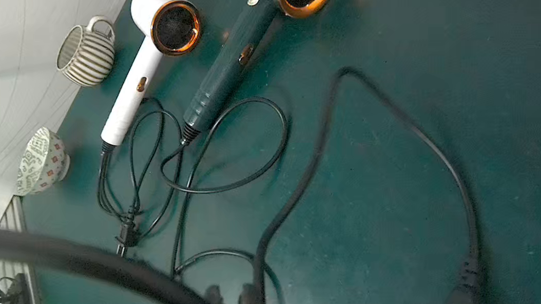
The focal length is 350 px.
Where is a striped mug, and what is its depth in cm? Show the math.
Pixel: (86, 57)
Edge pixels: (66, 38), (113, 62)
Size in the image = √((113 − 66)² + (62 − 38)²) = 53 px
True size ≈ 10.5 cm
Distance from the camera = focal length × true size ÷ size in the image = 350 × 10.5 ÷ 53 = 69.3 cm
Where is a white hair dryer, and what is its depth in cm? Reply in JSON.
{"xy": [165, 16], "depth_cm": 48.5}
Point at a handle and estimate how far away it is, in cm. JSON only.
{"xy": [223, 78], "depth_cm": 40.4}
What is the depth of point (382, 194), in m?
0.273
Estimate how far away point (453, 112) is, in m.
0.260
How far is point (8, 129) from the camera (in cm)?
74.4
